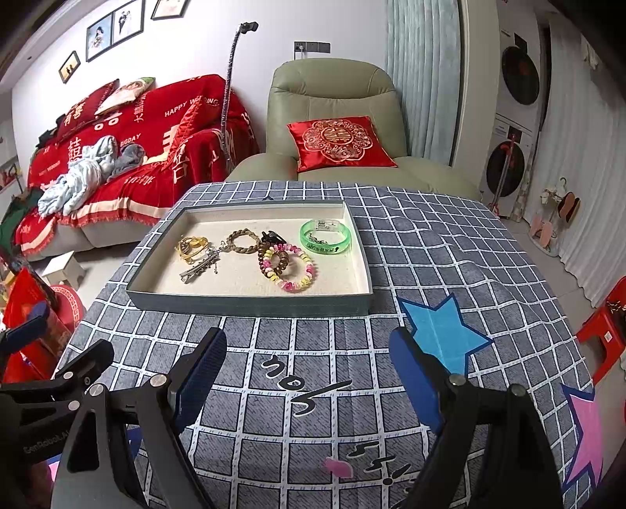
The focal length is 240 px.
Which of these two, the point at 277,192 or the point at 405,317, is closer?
the point at 405,317

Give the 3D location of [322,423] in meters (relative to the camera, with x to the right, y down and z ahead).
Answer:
(0.014, 0.128, 0.168)

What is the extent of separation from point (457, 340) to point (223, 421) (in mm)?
250

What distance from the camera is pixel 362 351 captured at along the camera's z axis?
22.0cm

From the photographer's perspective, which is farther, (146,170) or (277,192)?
(146,170)

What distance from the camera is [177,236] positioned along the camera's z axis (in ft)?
1.18

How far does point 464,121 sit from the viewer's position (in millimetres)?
871

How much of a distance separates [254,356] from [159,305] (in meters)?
0.13

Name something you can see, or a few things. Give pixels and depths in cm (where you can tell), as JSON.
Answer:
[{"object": "green bangle", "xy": [325, 237]}, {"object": "braided bracelet", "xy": [242, 241]}, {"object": "silver clip", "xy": [198, 270], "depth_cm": 30.1}, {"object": "green armchair", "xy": [340, 117], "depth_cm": 107.2}, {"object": "brown coil band", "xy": [273, 258]}, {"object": "pink-and-yellow spiral bracelet", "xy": [298, 274]}]

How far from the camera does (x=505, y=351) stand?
0.20 meters

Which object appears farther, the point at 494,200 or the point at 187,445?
the point at 494,200

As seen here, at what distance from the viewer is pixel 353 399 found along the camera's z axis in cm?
18.4

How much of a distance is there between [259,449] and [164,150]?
65.48 inches

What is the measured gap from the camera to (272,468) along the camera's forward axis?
5.41 inches

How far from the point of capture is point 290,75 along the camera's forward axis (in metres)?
1.00

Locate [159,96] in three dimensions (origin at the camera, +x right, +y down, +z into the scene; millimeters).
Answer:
(-987, -1147, 1084)

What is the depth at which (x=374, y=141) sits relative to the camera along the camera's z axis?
957 millimetres

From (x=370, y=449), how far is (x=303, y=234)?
0.28 meters
